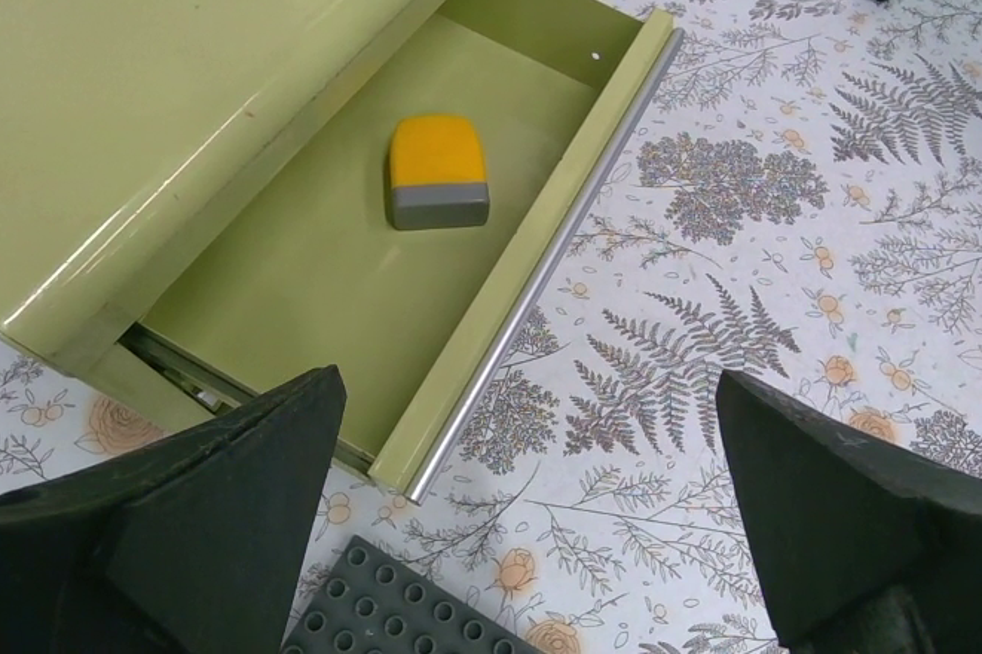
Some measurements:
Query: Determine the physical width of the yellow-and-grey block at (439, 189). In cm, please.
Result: 4.2 cm.
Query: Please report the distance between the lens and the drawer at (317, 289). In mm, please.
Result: 277 mm.
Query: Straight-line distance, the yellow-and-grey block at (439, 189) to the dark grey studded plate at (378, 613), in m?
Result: 0.196 m.
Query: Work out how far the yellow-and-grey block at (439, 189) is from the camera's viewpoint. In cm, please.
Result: 28.5 cm.
